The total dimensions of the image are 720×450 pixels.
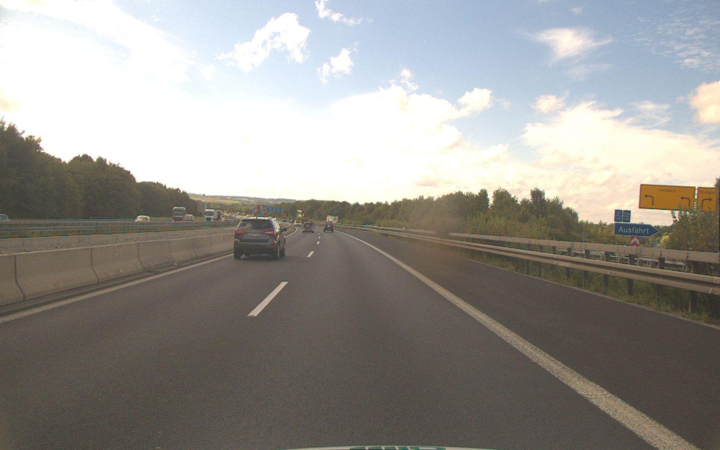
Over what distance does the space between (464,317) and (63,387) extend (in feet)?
20.9

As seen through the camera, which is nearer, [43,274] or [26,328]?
[26,328]

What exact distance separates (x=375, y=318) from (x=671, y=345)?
438 centimetres

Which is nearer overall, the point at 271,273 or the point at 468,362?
the point at 468,362

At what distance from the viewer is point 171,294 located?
12958 millimetres

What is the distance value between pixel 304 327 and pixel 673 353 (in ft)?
16.4

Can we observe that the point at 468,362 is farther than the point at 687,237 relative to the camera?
No

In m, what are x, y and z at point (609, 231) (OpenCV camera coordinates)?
(18.97, 0.76, 47.24)

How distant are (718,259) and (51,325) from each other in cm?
1136

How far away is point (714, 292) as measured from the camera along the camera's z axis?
10.9 m

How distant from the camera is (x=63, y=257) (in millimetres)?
13378

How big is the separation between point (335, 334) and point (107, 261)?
31.9 ft

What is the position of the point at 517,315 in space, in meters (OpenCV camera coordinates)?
(2.66, 1.58, 10.61)

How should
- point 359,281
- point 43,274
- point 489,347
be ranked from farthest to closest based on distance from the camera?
point 359,281 > point 43,274 > point 489,347

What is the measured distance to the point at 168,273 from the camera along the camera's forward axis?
59.4 feet

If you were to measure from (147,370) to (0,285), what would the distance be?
6.32 m

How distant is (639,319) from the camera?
10.3 meters

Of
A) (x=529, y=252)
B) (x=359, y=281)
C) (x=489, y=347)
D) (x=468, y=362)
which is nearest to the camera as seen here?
(x=468, y=362)

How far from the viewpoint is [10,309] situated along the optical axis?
35.0 ft

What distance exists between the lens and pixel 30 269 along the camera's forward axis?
12.0 metres

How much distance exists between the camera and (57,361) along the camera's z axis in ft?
21.9

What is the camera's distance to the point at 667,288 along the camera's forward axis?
13573 mm

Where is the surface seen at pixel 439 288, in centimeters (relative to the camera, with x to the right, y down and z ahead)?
(181, 158, 1495)
